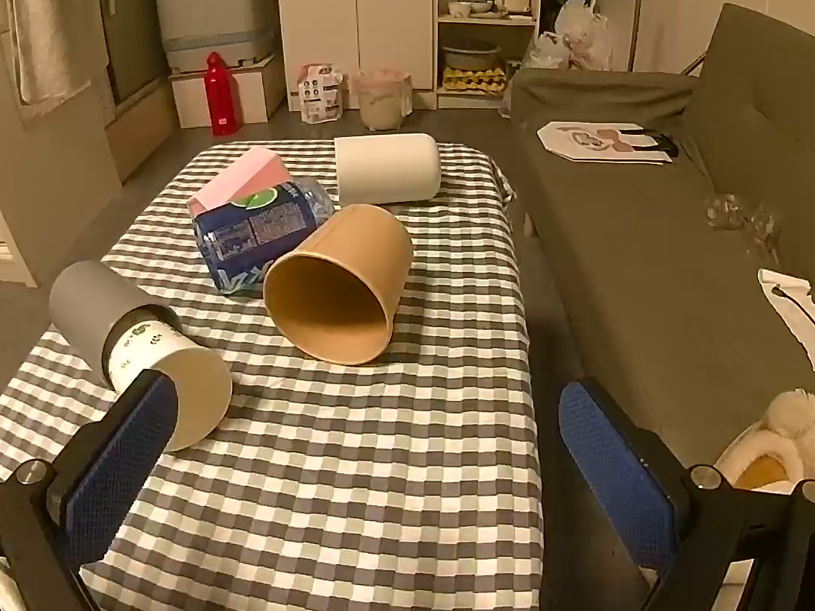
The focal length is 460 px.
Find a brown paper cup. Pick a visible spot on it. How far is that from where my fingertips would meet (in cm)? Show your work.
Where the fingertips would meet: pixel (375, 369), depth ≈ 12.9 cm
Brown paper cup: pixel (331, 295), depth ≈ 34.9 cm
Forward = object depth − fingertip depth = 34.9 − 12.9 = 22.0 cm
Right of the fingertips ≈ -3.1 cm
Down from the fingertips ≈ 0.4 cm
Total distance = √(forward² + right² + down²) = √(22.0² + (-3.1)² + 0.4²) = 22.2 cm
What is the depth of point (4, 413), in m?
0.255
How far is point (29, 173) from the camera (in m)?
1.108
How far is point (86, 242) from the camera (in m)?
1.339
